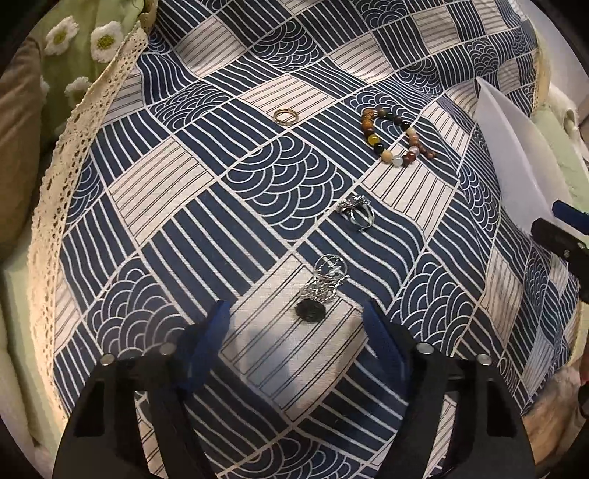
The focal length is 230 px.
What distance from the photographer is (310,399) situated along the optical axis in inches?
4.34

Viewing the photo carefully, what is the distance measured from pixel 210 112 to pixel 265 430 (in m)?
0.253

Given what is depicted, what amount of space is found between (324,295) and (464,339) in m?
0.124

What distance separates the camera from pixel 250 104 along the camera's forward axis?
185 mm

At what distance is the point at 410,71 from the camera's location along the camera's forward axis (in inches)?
9.04

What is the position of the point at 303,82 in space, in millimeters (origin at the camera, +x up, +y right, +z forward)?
(181, 11, 206)

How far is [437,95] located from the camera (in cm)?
24.5

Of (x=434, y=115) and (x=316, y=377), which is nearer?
(x=316, y=377)

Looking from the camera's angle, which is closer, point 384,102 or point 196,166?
point 196,166

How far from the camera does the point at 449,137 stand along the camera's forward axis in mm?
207

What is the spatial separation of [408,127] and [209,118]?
7.81 inches

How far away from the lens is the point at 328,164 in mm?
166

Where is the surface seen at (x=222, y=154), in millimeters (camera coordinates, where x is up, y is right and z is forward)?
(70, -55, 160)

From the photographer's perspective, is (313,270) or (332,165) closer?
(313,270)

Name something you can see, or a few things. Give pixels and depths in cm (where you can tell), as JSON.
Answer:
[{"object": "patterned cloth", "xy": [280, 173], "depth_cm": 15.8}, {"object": "dark stone", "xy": [310, 311], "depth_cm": 11.9}, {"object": "multicoloured bead bracelet", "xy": [396, 138]}, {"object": "thin gold ring", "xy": [285, 116]}]

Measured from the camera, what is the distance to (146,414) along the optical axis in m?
0.092

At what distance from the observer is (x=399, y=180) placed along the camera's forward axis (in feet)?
0.557

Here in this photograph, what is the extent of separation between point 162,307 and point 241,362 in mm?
58
